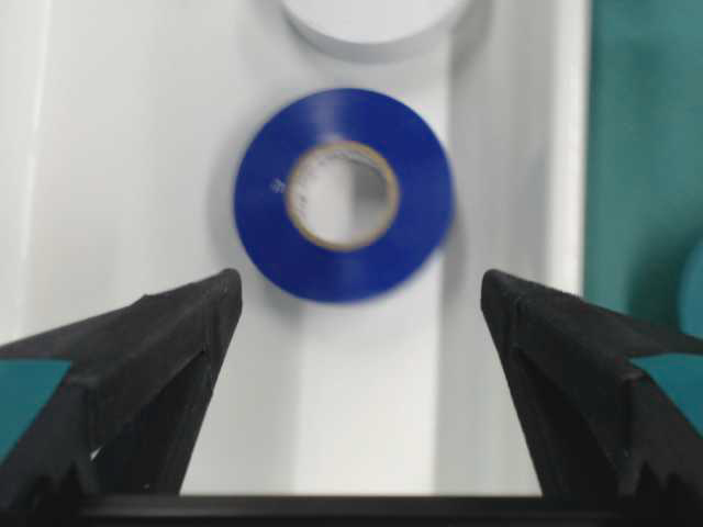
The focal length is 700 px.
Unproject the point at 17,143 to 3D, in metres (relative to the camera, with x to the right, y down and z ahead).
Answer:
(-0.122, -0.044, 0.265)

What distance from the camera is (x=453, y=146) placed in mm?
248

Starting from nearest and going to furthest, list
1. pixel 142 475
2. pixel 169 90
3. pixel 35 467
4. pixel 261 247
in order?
pixel 35 467
pixel 142 475
pixel 261 247
pixel 169 90

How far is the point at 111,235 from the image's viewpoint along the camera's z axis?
10.31 inches

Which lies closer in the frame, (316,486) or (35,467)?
(35,467)

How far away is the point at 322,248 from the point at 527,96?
3.29 inches

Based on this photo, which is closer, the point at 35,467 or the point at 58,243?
the point at 35,467

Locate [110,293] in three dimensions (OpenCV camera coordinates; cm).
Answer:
(-8.5, 1.3, 26.0)

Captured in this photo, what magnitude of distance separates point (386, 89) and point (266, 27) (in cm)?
5.1

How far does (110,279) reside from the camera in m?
0.26

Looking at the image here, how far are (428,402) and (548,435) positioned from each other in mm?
113

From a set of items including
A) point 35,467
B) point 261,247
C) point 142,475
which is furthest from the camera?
point 261,247

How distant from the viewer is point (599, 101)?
0.800 feet

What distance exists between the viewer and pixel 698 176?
0.24 m

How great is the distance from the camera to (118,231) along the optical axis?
0.26m

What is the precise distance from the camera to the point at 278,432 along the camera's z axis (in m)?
0.25

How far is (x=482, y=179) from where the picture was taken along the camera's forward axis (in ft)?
0.80

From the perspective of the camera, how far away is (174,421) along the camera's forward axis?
0.13m

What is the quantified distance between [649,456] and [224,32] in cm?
22.2

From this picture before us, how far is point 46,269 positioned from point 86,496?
192 millimetres

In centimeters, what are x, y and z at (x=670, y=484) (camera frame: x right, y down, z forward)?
(4.1, 2.8, 8.7)

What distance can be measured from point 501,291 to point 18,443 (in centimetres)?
10.1

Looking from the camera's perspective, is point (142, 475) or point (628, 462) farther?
point (142, 475)
